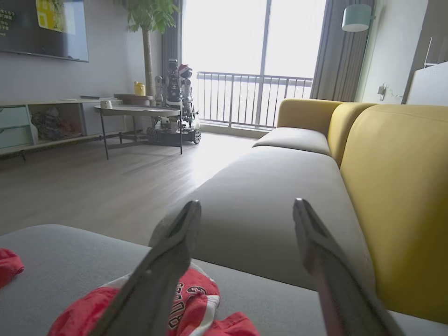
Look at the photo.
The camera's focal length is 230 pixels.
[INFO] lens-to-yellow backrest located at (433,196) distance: 0.37 m.
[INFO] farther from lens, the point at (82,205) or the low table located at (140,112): The low table located at (140,112).
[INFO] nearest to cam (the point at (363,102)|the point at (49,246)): The point at (49,246).
